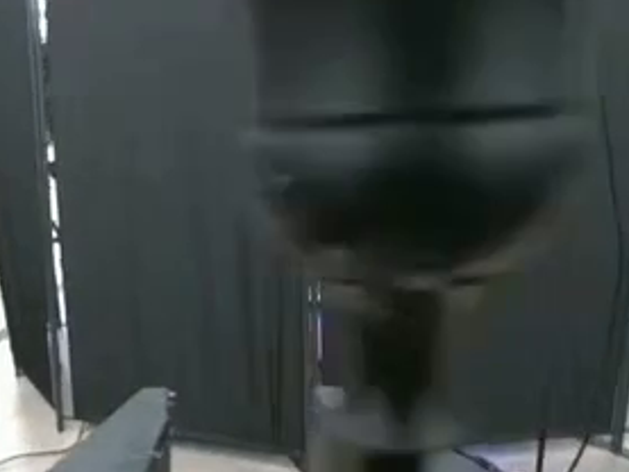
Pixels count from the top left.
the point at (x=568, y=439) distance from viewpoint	2.27 m.
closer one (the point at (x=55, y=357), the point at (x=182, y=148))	The point at (x=182, y=148).
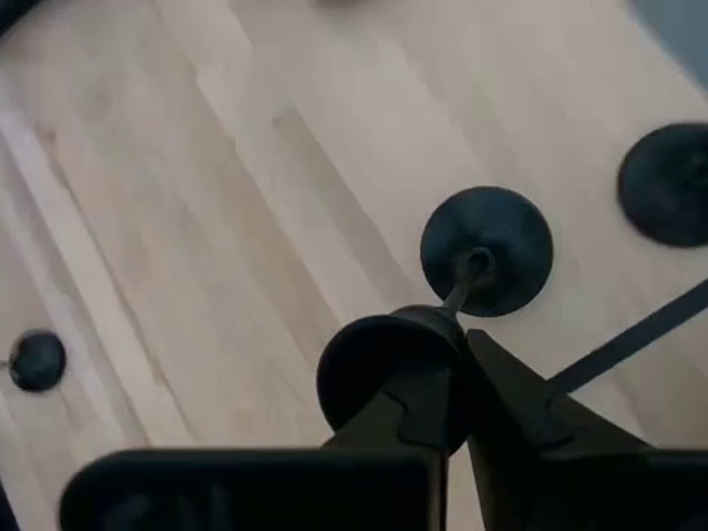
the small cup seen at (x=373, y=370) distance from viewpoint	0.10 m.
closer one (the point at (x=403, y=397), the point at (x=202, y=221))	The point at (x=403, y=397).
